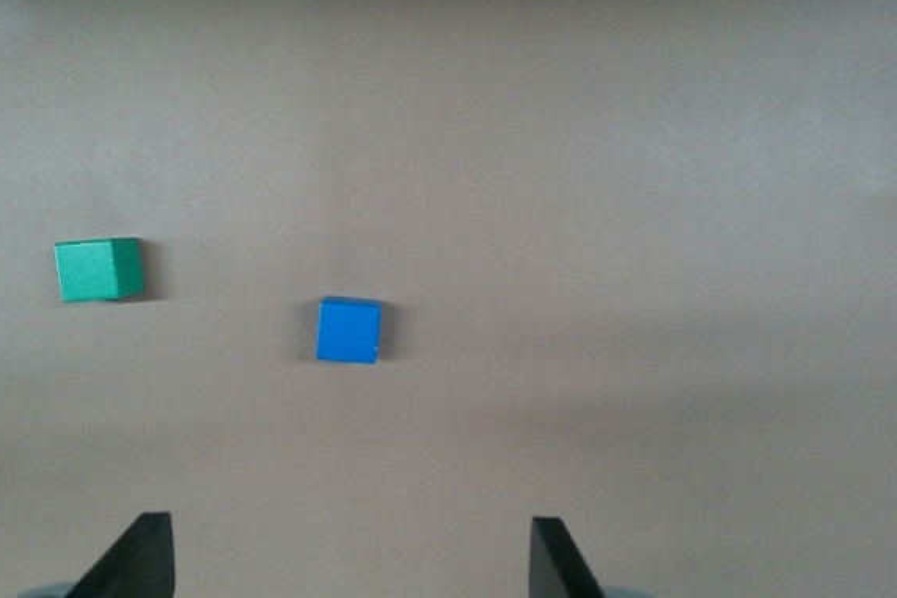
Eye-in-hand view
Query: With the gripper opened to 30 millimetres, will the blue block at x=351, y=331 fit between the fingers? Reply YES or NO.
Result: NO
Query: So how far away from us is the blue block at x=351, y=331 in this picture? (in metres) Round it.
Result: I'd estimate 0.50 metres.
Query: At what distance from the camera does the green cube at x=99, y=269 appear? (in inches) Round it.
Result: Looks like 20 inches.
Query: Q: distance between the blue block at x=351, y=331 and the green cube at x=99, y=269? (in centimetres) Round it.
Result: I'd say 21 centimetres.
